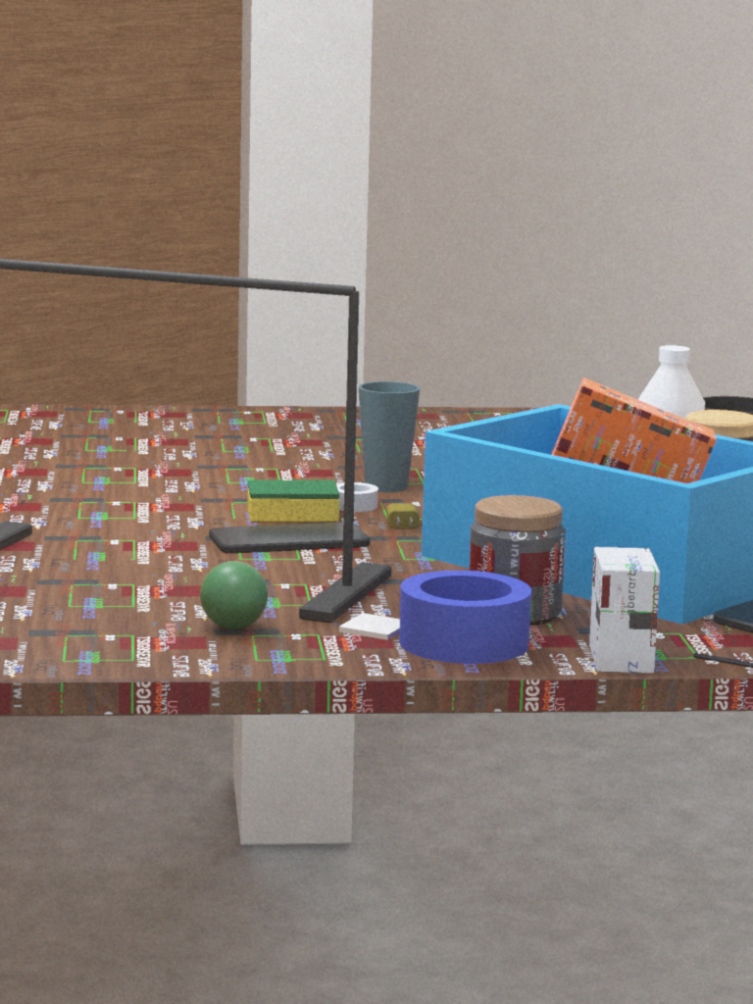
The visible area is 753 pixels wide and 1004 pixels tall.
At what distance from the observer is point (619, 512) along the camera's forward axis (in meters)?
2.012

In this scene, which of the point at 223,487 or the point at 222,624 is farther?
the point at 223,487

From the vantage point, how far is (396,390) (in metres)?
2.451

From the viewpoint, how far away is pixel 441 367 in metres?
5.607

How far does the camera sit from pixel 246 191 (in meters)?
3.469

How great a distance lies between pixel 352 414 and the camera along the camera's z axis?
1992mm

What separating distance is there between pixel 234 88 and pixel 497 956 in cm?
305.4

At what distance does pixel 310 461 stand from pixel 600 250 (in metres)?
2.804

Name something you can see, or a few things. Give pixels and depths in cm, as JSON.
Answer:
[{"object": "jar", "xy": [523, 547], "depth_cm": 194.4}, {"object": "ball", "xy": [233, 595], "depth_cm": 190.5}]

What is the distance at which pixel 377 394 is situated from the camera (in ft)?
7.851

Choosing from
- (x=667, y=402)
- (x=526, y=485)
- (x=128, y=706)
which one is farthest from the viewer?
(x=667, y=402)

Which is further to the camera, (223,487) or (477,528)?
(223,487)

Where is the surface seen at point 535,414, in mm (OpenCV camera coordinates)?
(155, -86, 2252)

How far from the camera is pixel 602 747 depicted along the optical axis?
4116 mm

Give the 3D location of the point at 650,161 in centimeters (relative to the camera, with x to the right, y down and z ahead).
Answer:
(60.8, -75.6, 512.5)

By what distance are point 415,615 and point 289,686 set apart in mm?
128

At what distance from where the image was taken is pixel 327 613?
77.03 inches

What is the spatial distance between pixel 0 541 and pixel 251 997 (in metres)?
1.162
